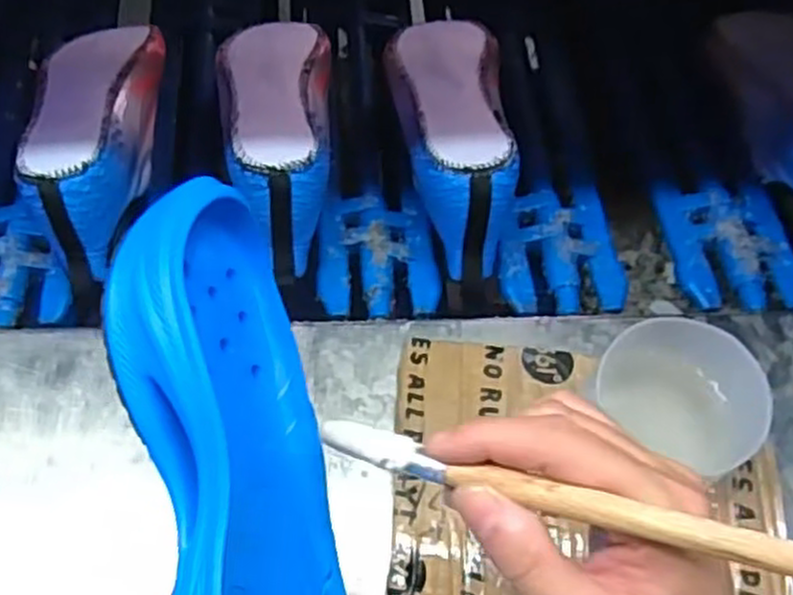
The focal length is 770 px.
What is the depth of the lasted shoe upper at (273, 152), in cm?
58.7
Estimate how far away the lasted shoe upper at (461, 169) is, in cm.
59.0
